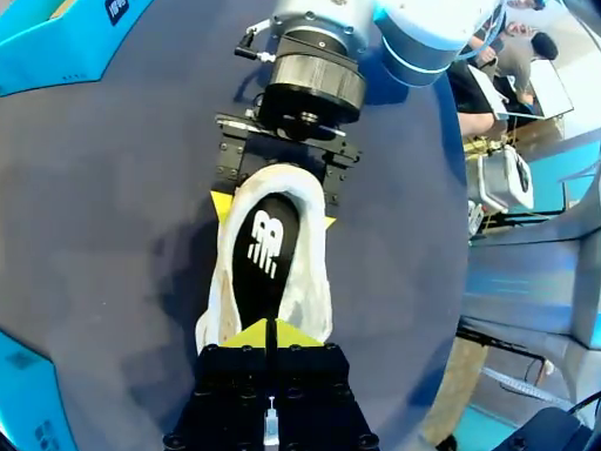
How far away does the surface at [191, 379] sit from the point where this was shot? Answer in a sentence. Seen from the camera, the surface at [191, 379] lies at a depth of 23.2 centimetres.
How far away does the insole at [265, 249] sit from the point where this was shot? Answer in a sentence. Seen from the camera, the insole at [265, 249] lies at a depth of 23.0 centimetres.
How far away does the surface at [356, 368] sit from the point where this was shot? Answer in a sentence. Seen from the camera, the surface at [356, 368] lies at a depth of 29.6 centimetres.
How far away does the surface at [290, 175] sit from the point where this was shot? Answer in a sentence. Seen from the camera, the surface at [290, 175] lies at a depth of 16.2 centimetres.
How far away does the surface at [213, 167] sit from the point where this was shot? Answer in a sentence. Seen from the camera, the surface at [213, 167] lies at a depth of 26.4 centimetres.
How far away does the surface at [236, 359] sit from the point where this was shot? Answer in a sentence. Seen from the camera, the surface at [236, 359] lies at a depth of 7.5 centimetres.
